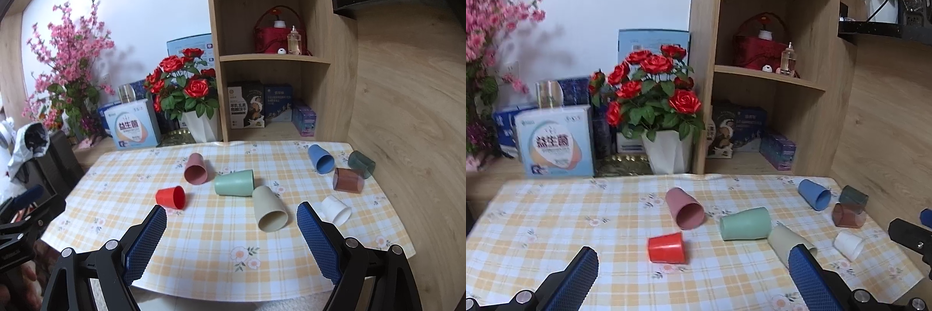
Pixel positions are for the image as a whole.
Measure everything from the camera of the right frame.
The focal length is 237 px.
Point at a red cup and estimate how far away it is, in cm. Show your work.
Position in the image: (667, 247)
Opposite edges: (664, 235), (669, 264)
Size in pixels = √((669 − 664)² + (264 − 235)²) = 29 px
Real size ≈ 5.6 cm
Distance from the camera = focal length × real size / size in pixels = 237 × 5.6 / 29 = 45.8 cm
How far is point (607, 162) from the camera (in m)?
0.868
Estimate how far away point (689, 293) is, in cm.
38.9
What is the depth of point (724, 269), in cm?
44.4
